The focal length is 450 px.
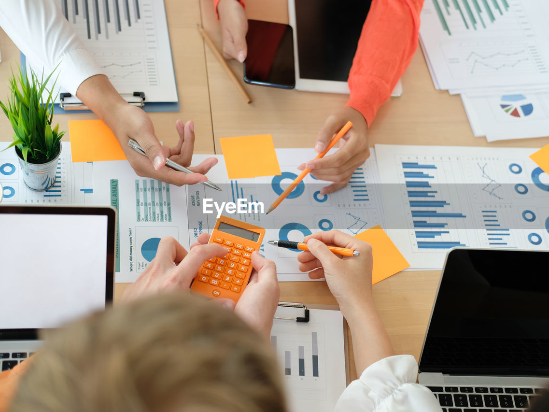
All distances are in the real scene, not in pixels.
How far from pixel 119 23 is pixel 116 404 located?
98 centimetres

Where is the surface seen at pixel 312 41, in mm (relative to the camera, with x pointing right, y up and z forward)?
(93, 399, 1086)

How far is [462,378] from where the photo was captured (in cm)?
72

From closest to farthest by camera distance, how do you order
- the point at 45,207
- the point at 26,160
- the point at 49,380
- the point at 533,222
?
the point at 49,380
the point at 45,207
the point at 26,160
the point at 533,222

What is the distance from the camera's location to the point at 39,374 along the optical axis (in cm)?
29

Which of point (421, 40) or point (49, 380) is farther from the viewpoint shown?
point (421, 40)

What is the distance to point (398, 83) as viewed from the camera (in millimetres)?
1107

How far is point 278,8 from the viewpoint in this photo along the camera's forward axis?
114cm

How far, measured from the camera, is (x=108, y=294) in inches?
24.6

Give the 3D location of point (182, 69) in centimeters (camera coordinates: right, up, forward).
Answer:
(-21, 31, 101)

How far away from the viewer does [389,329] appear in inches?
31.3

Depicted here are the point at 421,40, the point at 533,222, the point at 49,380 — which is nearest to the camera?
the point at 49,380

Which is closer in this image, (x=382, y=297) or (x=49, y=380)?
(x=49, y=380)

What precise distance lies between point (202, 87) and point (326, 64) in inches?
12.1

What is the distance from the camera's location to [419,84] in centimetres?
112

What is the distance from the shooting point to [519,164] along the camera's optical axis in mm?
1035

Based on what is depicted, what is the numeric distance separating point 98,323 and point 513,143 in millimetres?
1047

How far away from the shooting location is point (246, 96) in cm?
100

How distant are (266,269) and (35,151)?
44 centimetres

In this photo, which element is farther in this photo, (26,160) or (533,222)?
(533,222)

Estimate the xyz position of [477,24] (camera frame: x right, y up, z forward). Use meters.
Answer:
(0.56, 0.50, 1.21)

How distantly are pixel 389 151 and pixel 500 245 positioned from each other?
12.1 inches

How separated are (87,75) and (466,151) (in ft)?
2.78
